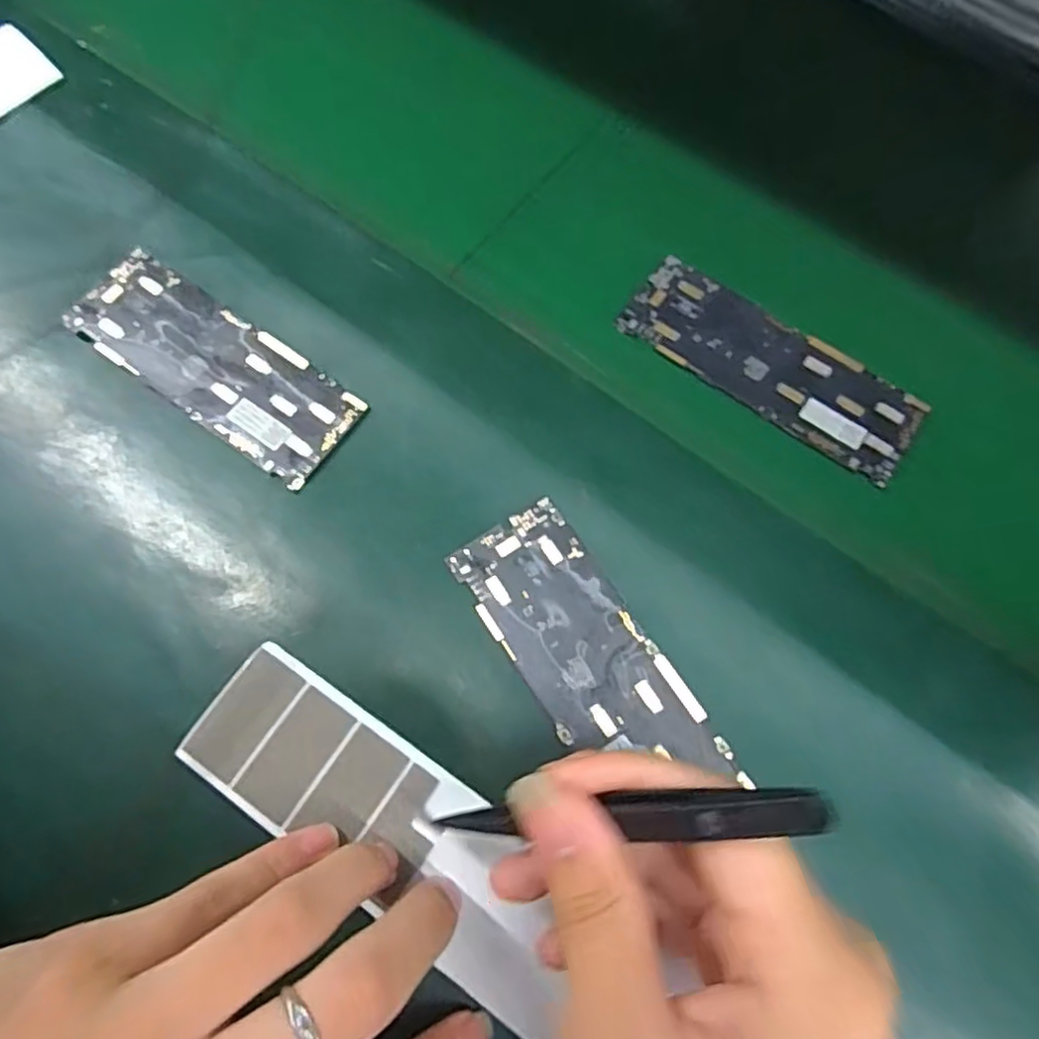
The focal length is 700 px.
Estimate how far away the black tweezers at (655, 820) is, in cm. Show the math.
Opposite edges: (428, 822), (834, 820)
True size parallel to the image plane ≈ 10.8 cm
Size in pixels = √((834 - 428)² + (822 - 820)²) = 406 px
Depth = focal length × true size / size in pixels = 700 × 10.8 / 406 = 18.6 cm
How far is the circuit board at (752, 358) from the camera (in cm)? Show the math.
Opposite edges: (639, 288), (908, 450)
True size parallel to the image plane ≈ 12.8 cm
Size in pixels = √((908 - 639)² + (450 - 288)²) = 314 px
Depth = focal length × true size / size in pixels = 700 × 12.8 / 314 = 28.5 cm
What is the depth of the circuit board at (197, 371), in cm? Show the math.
Opposite edges: (100, 282), (334, 451)
True size parallel to the image plane ≈ 11.5 cm
Size in pixels = √((334 - 100)² + (451 - 282)²) = 289 px
Depth = focal length × true size / size in pixels = 700 × 11.5 / 289 = 27.9 cm
